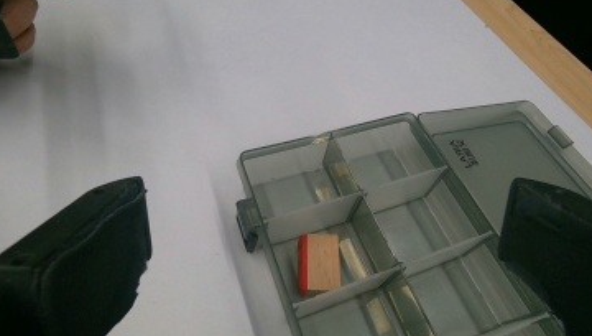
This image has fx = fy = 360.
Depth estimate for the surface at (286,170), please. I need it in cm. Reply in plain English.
From the viewpoint of this photo, the surface at (286,170) is 25.7 centimeters away.
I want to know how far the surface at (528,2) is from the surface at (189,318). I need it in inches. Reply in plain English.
In the real scene, the surface at (528,2) and the surface at (189,318) are separated by 57.7 inches, point to point.
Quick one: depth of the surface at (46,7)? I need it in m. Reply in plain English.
The surface at (46,7) has a depth from the camera of 0.342 meters.
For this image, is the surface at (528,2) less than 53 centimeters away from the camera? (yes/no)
No
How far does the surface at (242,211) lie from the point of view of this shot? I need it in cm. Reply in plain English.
The distance from the camera to the surface at (242,211) is 21.5 centimeters.
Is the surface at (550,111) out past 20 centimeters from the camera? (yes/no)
Yes
